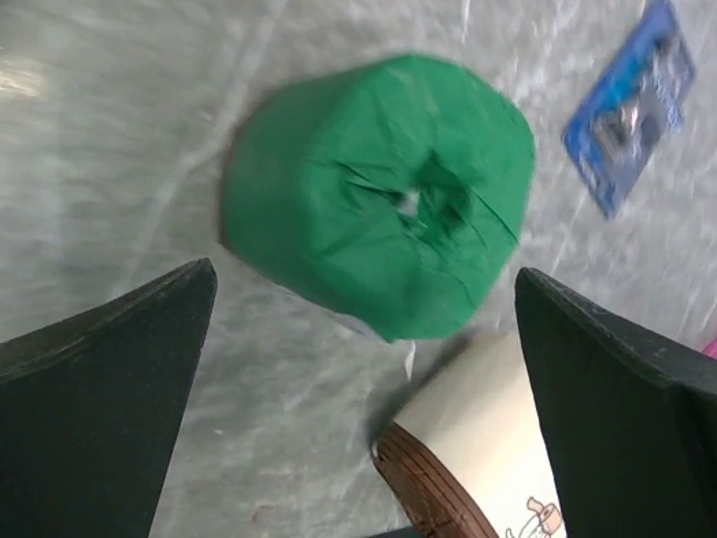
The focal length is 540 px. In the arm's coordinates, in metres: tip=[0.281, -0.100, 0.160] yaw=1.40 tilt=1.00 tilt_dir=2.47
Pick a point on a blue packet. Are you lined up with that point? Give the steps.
Blue packet: at (634, 106)
Spot straight below the gripper: (288, 257)
Gap right in the image: about 0.353 m
Gap up in the image: about 0.093 m
Image right, in the arm's axes = (cos(yaw), sin(yaw)) = (cos(1.40), sin(1.40)) = (0.170, 0.985)
Image up, in the arm's axes = (-sin(yaw), cos(yaw)) = (-0.985, 0.170)
Move = gap right * image right + gap up * image up = 0.353 * (0.170, 0.985) + 0.093 * (-0.985, 0.170) = (-0.032, 0.364) m
New position = tip + move = (0.281, -0.100) + (-0.032, 0.364) = (0.249, 0.264) m
Length of the move = sqrt((-0.032)^2 + 0.364^2) = 0.365 m
Lined up (within 0.02 m)? 0.365 >= 0.02, so no
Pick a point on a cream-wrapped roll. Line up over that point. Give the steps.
Cream-wrapped roll: at (462, 461)
Spot straight below the gripper: (288, 257)
Gap right in the image: about 0.112 m
Gap up in the image: about -0.119 m
Image right, in the arm's axes = (cos(yaw), sin(yaw)) = (cos(1.40), sin(1.40)) = (0.170, 0.985)
Image up, in the arm's axes = (-sin(yaw), cos(yaw)) = (-0.985, 0.170)
Move = gap right * image right + gap up * image up = 0.112 * (0.170, 0.985) + (-0.119) * (-0.985, 0.170) = (0.136, 0.090) m
New position = tip + move = (0.281, -0.100) + (0.136, 0.090) = (0.417, -0.010) m
Length of the move = sqrt(0.136^2 + 0.090^2) = 0.163 m
Lined up to begin with (within 0.02 m)? 0.163 >= 0.02, so no
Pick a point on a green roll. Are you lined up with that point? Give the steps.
Green roll: at (377, 181)
Spot straight below the gripper: (288, 257)
Gap right in the image: about 0.027 m
Gap up in the image: about 0.026 m
Image right, in the arm's axes = (cos(yaw), sin(yaw)) = (cos(1.40), sin(1.40)) = (0.170, 0.985)
Image up, in the arm's axes = (-sin(yaw), cos(yaw)) = (-0.985, 0.170)
Move = gap right * image right + gap up * image up = 0.027 * (0.170, 0.985) + 0.026 * (-0.985, 0.170) = (-0.021, 0.031) m
New position = tip + move = (0.281, -0.100) + (-0.021, 0.031) = (0.260, -0.069) m
Length of the move = sqrt((-0.021)^2 + 0.031^2) = 0.037 m
Lined up (within 0.02 m)? 0.037 >= 0.02, so no
